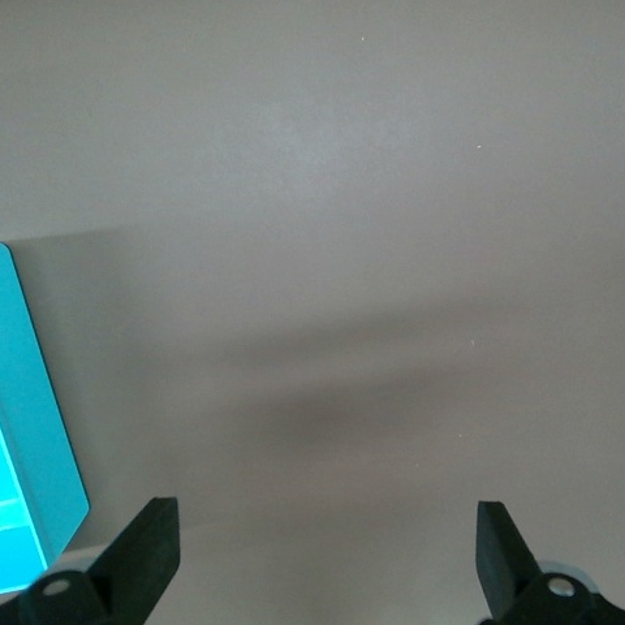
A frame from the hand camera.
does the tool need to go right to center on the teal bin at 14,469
no
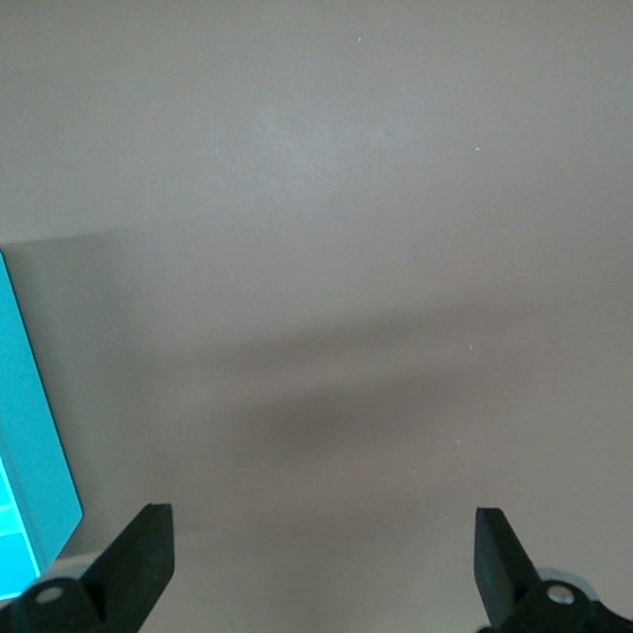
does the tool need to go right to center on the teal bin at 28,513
no
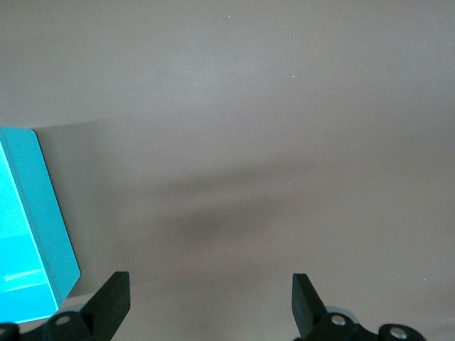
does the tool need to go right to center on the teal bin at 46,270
no
